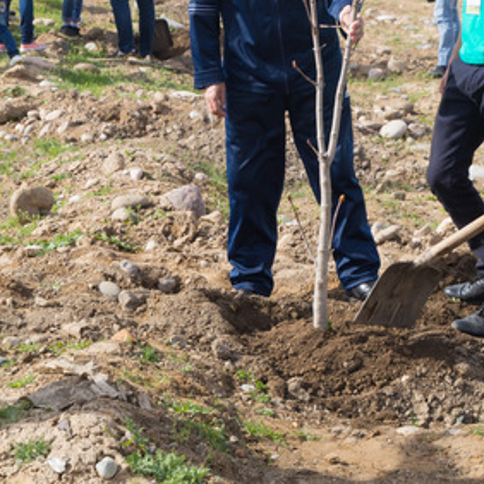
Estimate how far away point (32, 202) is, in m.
6.465
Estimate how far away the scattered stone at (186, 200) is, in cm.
636.9
